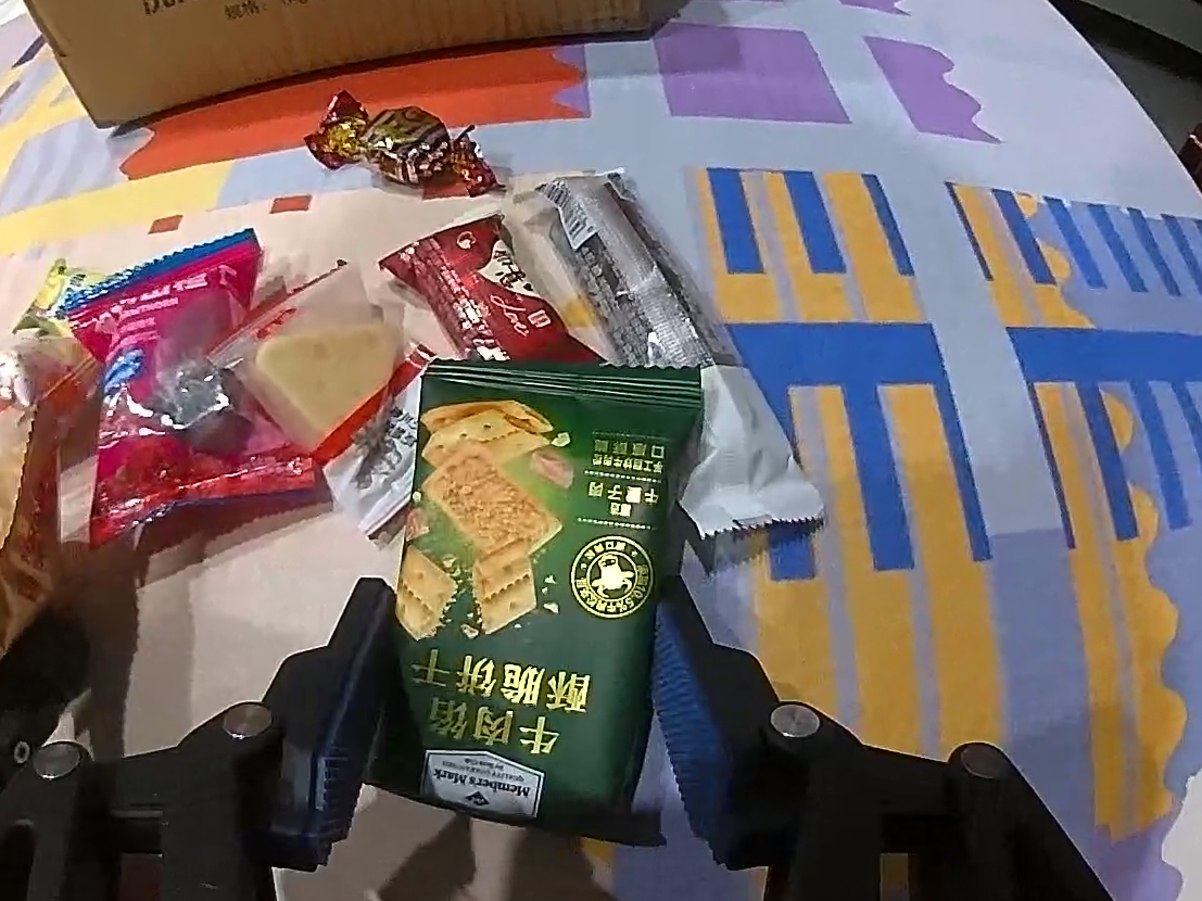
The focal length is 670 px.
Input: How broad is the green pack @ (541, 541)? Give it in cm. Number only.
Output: 4.3
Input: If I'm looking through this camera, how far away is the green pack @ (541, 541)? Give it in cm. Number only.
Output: 11.0
